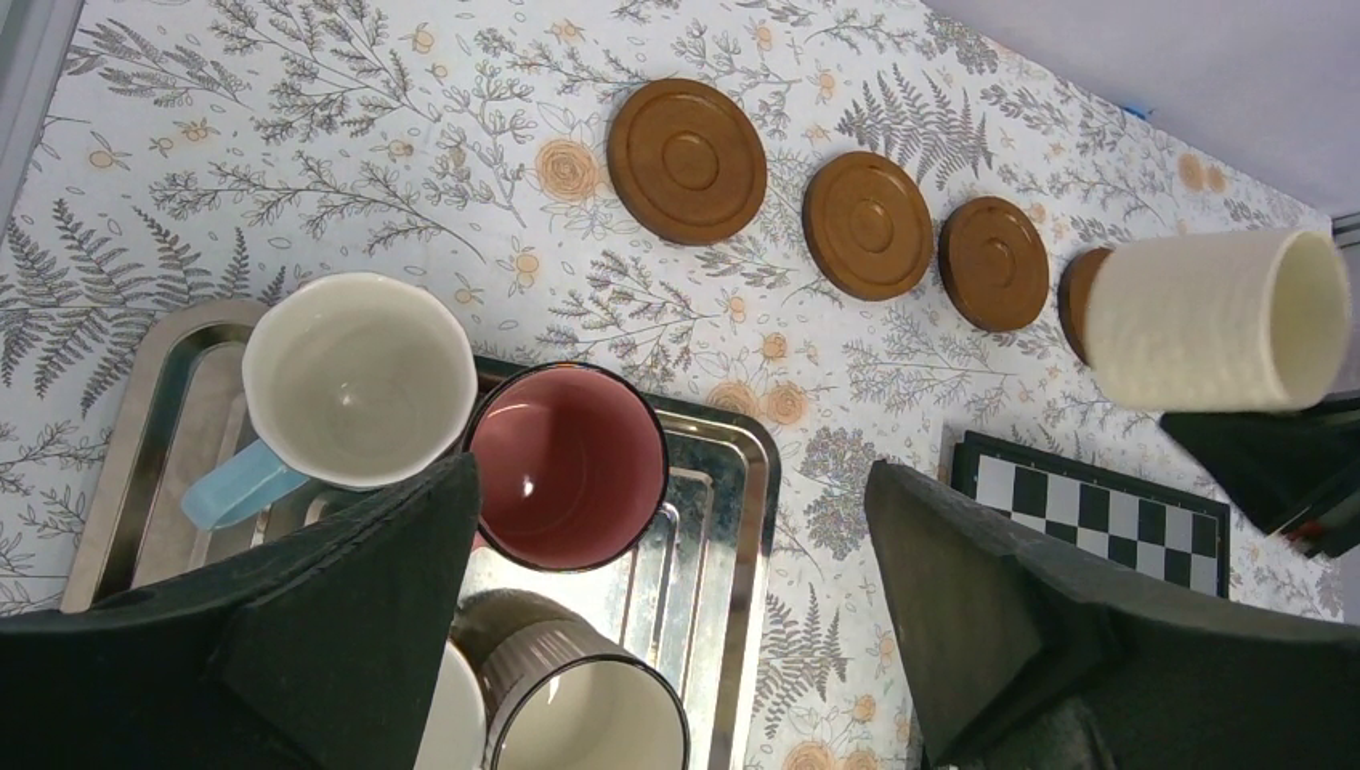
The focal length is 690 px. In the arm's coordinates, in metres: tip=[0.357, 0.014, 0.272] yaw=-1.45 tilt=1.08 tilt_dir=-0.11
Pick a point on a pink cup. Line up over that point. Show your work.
Pink cup: at (563, 440)
Going straight down, the gripper lands at: (493, 494)
Gap right in the image ≈ 0.038 m
Gap up in the image ≈ 0.032 m
Image right, in the arm's axes = (cos(yaw), sin(yaw)) = (cos(-1.45), sin(-1.45)) = (0.121, -0.993)
Image up, in the arm's axes = (-sin(yaw), cos(yaw)) = (0.993, 0.121)
Move = gap right × image right + gap up × image up = 0.038 × (0.121, -0.993) + 0.032 × (0.993, 0.121) = (0.036, -0.034) m
Target = tip + move = (0.357, 0.014) + (0.036, -0.034) = (0.393, -0.020) m
Length of the move = √(0.036² + (-0.034)²) = 0.050 m
Already lined up (within 0.02 m)? 0.050 ≥ 0.02, so no
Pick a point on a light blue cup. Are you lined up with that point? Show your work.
Light blue cup: at (356, 364)
Going straight down, the gripper lands at: (493, 494)
Gap right in the image ≈ -0.073 m
Gap up in the image ≈ 0.062 m
Image right, in the arm's axes = (cos(yaw), sin(yaw)) = (cos(-1.45), sin(-1.45)) = (0.121, -0.993)
Image up, in the arm's axes = (-sin(yaw), cos(yaw)) = (0.993, 0.121)
Move = gap right × image right + gap up × image up = -0.073 × (0.121, -0.993) + 0.062 × (0.993, 0.121) = (0.053, 0.080) m
Target = tip + move = (0.357, 0.014) + (0.053, 0.080) = (0.410, 0.094) m
Length of the move = √(0.053² + 0.080²) = 0.096 m
Lined up (within 0.02 m)? 0.096 ≥ 0.02, so no
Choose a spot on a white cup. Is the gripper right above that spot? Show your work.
White cup: at (1216, 336)
Going straight down, the gripper lands at: (493, 494)
Gap right in the image ≈ 0.315 m
Gap up in the image ≈ 0.079 m
Image right, in the arm's axes = (cos(yaw), sin(yaw)) = (cos(-1.45), sin(-1.45)) = (0.121, -0.993)
Image up, in the arm's axes = (-sin(yaw), cos(yaw)) = (0.993, 0.121)
Move = gap right × image right + gap up × image up = 0.315 × (0.121, -0.993) + 0.079 × (0.993, 0.121) = (0.117, -0.303) m
Target = tip + move = (0.357, 0.014) + (0.117, -0.303) = (0.474, -0.289) m
Length of the move = √(0.117² + (-0.303)²) = 0.325 m
Lined up (within 0.02 m)? 0.325 ≥ 0.02, so no
